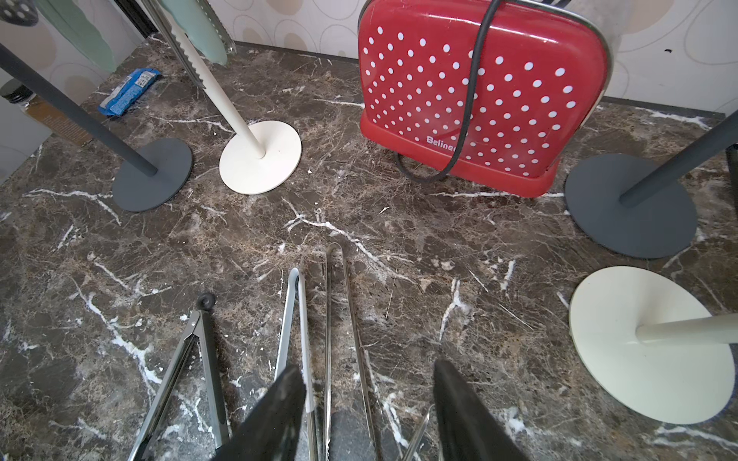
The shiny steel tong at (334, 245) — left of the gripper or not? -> Yes
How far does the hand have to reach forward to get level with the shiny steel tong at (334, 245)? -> Around 0.241 m
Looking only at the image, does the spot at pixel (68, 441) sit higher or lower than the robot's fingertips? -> Lower
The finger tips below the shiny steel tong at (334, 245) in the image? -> Yes
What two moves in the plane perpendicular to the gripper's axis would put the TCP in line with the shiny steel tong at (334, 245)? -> Left 0.047 m, down 0.087 m
